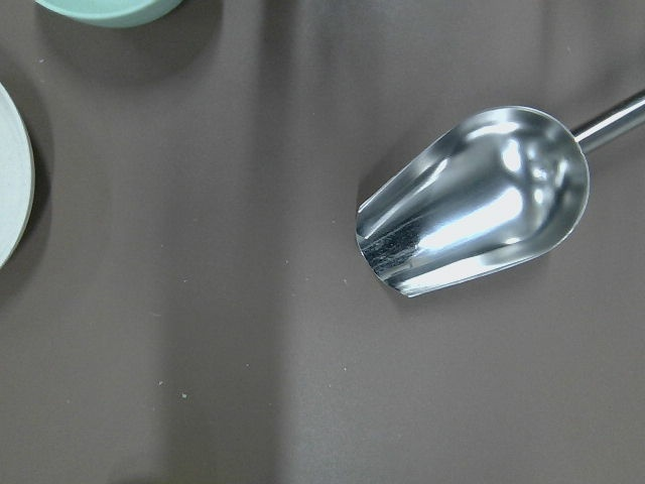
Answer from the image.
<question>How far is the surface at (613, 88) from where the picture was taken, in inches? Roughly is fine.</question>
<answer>Estimated at 13 in.</answer>
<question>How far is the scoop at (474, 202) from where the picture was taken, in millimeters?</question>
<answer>I'd estimate 305 mm.</answer>
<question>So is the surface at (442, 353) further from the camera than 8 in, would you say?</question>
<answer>yes</answer>
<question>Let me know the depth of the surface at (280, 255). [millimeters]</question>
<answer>It's roughly 330 mm from the lens.</answer>
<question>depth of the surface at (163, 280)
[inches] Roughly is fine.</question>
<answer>Approximately 13 in.</answer>
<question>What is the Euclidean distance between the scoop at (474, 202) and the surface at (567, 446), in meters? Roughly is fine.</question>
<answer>I'd say 0.19 m.</answer>
